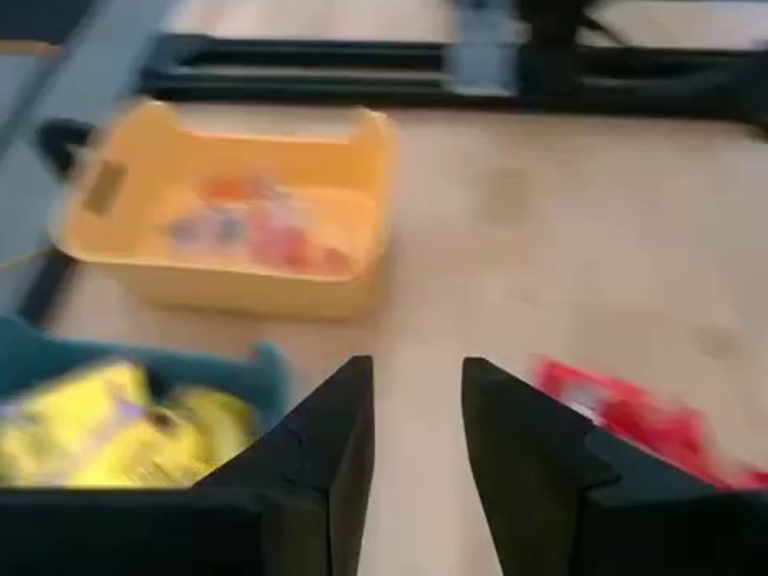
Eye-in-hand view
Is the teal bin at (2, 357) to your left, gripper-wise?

yes

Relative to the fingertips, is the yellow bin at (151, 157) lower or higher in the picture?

higher

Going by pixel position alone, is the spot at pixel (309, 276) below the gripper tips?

no

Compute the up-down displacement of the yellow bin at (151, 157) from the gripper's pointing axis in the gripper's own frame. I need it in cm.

up: 1.1 cm

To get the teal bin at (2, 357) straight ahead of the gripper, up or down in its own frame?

down

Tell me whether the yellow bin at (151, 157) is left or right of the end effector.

left

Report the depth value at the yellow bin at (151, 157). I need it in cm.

about 39.6 cm

